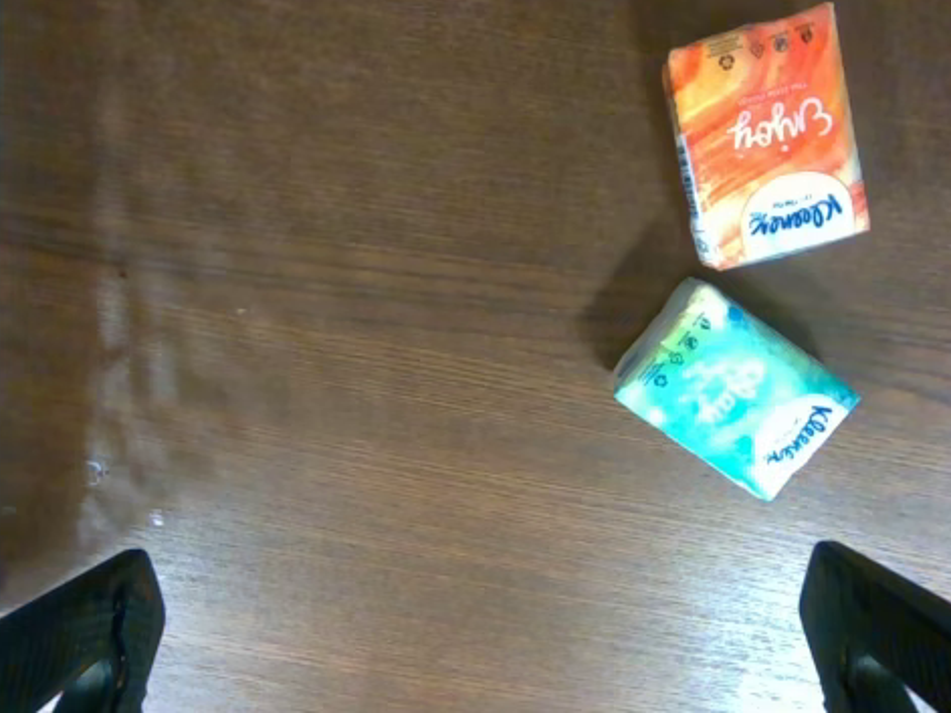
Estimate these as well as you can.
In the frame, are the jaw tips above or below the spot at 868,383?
The jaw tips appear below the spot at 868,383 in the frame.

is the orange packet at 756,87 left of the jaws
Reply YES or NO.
NO

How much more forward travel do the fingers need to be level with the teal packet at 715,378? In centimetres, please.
13.6 centimetres more.

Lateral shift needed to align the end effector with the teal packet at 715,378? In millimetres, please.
About 82 millimetres to the right, I think.

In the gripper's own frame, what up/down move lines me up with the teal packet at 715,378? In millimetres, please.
The gripper should go 40 millimetres down.

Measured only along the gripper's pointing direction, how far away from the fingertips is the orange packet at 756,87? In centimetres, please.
Something like 15.6 centimetres.

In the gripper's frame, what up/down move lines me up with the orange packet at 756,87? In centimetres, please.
You'd move 5.6 centimetres up.

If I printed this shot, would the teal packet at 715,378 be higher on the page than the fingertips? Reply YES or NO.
YES.

